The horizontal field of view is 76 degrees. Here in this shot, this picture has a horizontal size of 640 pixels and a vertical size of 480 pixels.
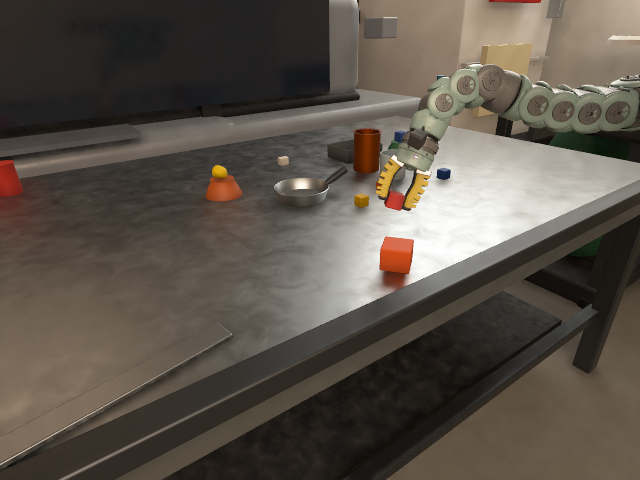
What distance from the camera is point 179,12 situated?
71.78 inches

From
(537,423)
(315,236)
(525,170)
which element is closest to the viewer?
(315,236)

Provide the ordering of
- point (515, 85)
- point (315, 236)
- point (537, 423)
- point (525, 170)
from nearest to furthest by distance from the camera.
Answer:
point (515, 85) → point (315, 236) → point (525, 170) → point (537, 423)

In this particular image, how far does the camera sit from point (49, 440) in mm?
492

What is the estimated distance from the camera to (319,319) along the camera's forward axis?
69.4 centimetres

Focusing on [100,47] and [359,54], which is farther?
[359,54]

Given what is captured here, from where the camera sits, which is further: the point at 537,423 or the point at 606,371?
the point at 606,371

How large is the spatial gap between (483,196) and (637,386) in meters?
1.17

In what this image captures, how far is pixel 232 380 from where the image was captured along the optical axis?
52.3cm

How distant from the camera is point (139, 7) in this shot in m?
1.73

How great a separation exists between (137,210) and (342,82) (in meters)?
1.76

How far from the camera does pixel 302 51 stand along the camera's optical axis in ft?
7.30

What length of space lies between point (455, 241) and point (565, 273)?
5.280 ft

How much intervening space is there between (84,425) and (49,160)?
4.718 ft

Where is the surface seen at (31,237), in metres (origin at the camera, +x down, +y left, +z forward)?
(-0.006, 0.702, 1.003)

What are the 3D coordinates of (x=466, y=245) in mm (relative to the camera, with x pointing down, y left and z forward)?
(12, -327, 920)

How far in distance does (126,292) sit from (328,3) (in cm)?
202.0

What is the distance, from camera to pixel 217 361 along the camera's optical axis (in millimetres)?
610

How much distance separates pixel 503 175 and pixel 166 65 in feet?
4.96

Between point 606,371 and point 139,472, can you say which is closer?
point 139,472

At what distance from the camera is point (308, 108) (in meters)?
2.37

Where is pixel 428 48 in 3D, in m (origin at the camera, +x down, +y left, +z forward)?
(-1.444, -0.818, 3.110)

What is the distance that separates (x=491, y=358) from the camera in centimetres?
149.9
